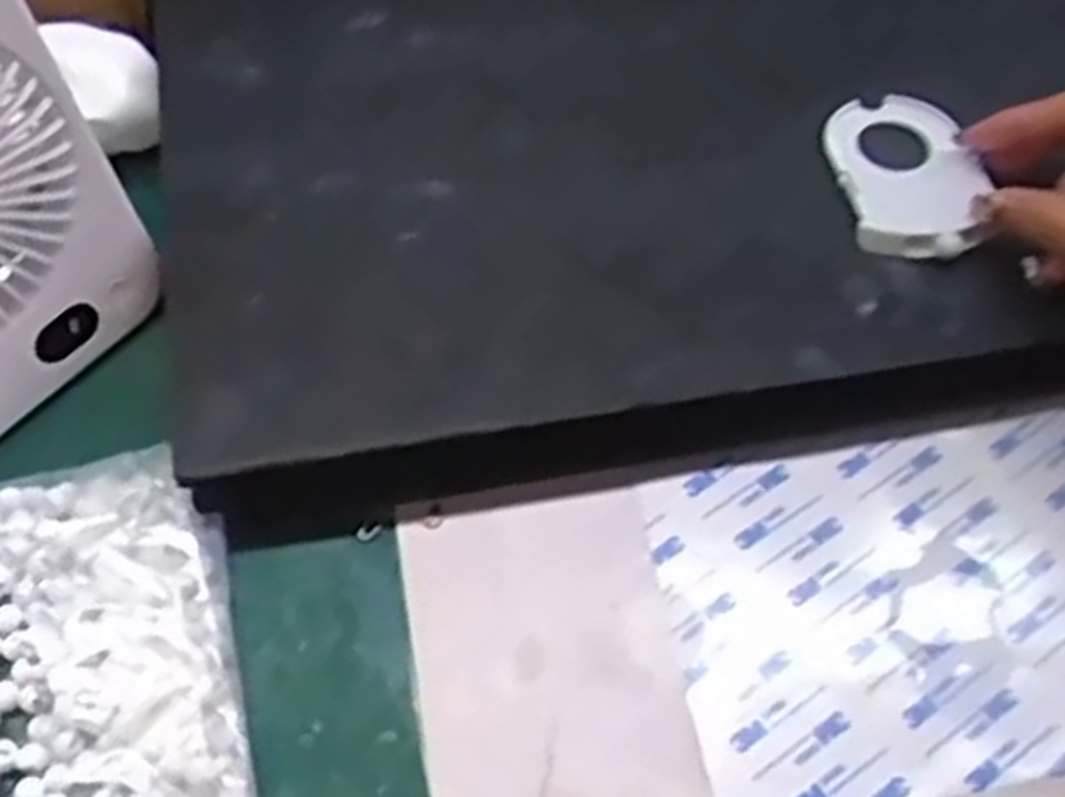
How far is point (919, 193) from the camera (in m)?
0.460
